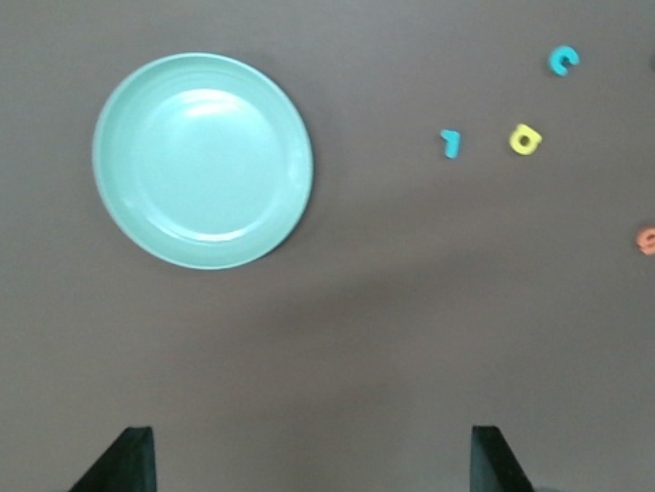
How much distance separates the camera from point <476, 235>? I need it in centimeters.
roughly 53.1 cm
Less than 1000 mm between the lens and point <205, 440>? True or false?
true
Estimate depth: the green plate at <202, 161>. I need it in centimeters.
roughly 50.9 cm
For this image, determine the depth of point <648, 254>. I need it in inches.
roughly 21.0 in
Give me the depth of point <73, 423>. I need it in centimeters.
roughly 59.0 cm
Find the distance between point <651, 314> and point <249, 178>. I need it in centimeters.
roughly 43.9 cm
